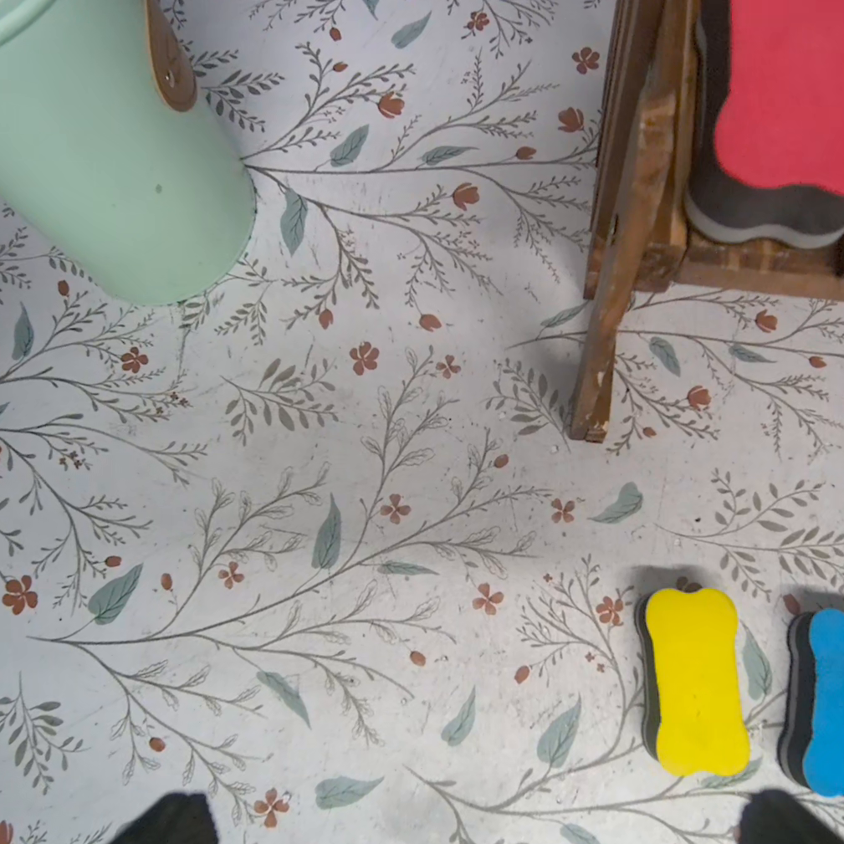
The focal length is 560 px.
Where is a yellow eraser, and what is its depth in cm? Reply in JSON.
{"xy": [693, 621], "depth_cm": 24.2}
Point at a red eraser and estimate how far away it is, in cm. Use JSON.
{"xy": [805, 127], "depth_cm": 11.6}
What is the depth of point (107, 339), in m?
0.312
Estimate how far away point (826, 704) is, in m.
0.231
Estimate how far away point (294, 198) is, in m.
0.323
